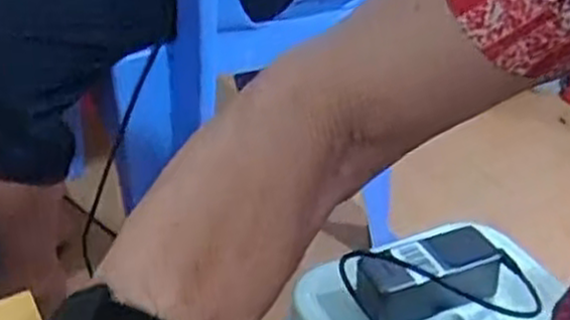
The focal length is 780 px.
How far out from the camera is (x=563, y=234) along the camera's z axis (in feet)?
3.948

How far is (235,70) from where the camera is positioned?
87.8cm

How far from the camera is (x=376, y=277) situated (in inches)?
27.82

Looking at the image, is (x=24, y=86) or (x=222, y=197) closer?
(x=222, y=197)

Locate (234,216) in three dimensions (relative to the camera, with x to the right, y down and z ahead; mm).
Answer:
(-20, 22, 303)

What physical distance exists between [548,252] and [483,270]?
0.543 meters

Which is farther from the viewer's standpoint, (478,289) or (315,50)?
(478,289)

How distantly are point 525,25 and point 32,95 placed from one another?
611 millimetres

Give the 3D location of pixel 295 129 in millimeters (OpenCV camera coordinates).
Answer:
(4, -13, 323)

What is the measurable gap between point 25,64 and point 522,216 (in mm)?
776

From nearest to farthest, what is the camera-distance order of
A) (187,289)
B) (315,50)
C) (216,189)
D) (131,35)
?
(187,289), (216,189), (315,50), (131,35)

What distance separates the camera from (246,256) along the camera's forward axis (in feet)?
0.982

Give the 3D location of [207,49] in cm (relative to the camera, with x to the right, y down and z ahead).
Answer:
(-8.4, -12.0, 84.6)

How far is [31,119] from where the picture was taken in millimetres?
805

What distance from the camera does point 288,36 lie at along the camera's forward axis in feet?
2.963

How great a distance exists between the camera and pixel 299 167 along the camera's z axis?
0.320 m

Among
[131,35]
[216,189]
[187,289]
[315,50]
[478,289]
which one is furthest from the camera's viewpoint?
[131,35]

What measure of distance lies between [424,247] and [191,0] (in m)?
0.349

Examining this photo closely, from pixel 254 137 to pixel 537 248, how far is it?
3.231 ft

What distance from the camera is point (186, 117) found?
2.880 feet

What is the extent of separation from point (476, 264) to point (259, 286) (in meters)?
0.453

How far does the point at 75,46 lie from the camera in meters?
0.760

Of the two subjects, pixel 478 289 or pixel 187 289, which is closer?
pixel 187 289
